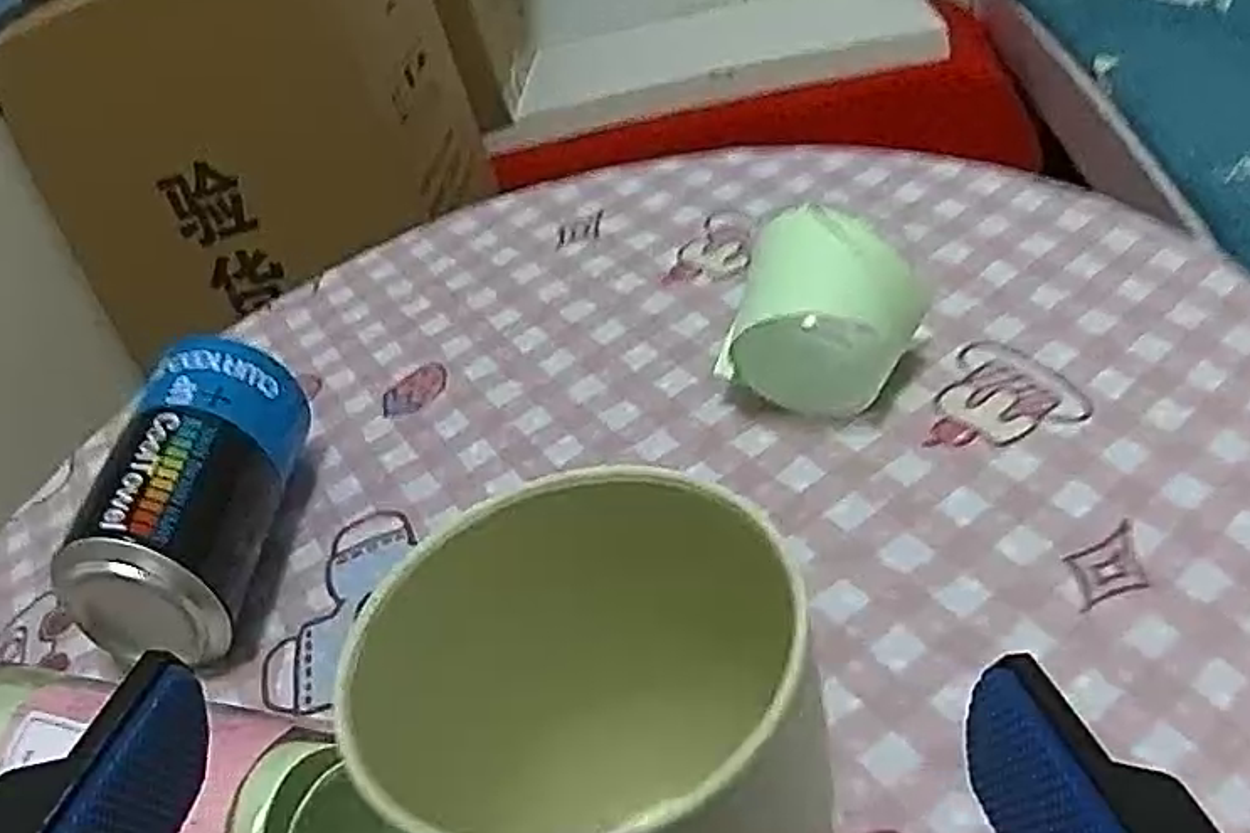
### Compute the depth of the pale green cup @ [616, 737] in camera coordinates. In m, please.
0.213

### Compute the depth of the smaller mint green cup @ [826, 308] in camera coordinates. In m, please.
0.311

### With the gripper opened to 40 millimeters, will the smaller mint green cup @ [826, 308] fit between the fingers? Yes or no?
No

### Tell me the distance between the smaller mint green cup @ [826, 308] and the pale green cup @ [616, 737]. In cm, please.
15.5

